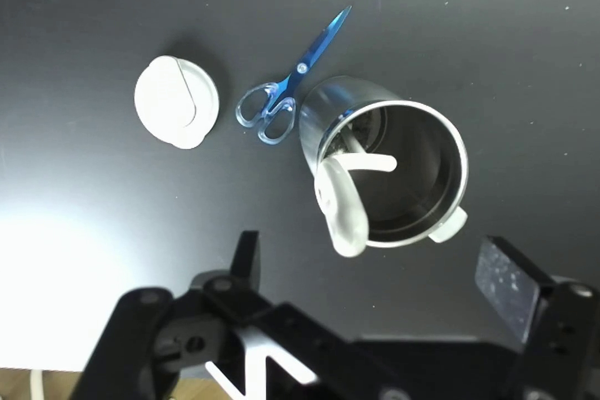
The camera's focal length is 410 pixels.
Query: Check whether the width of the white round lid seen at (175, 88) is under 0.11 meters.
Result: Yes.
